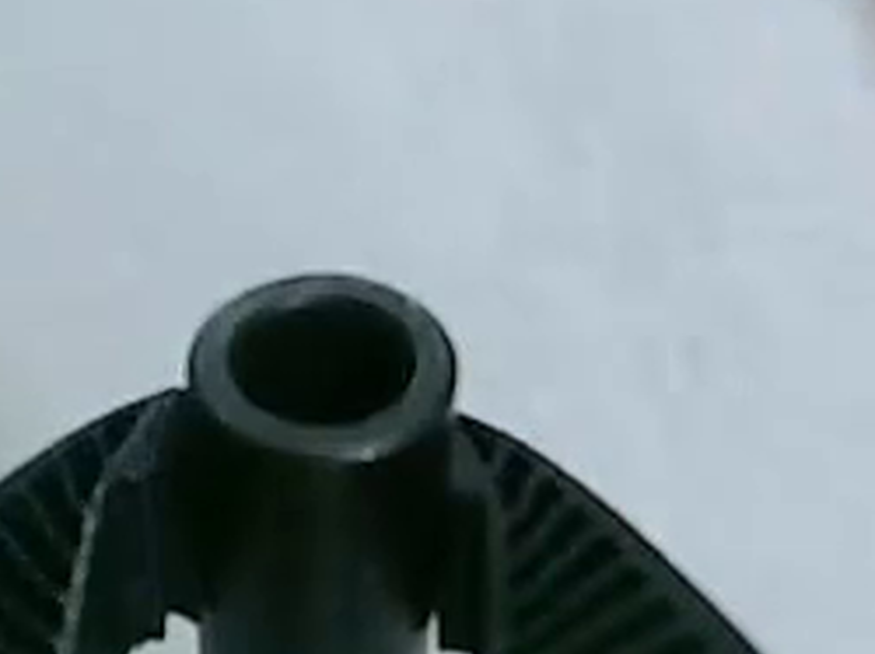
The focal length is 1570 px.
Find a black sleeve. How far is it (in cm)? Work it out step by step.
Position in the image: (316, 606)
Edges: (169, 519), (484, 519)
Span in the image = 484 - 169 = 315 px
Physical span ~ 2.5 cm
Depth = focal length * physical span / span in the image = 1570 * 2.5 / 315 = 12.5 cm
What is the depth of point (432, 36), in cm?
25.4
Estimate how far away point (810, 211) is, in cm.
24.1
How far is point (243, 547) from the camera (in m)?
0.123
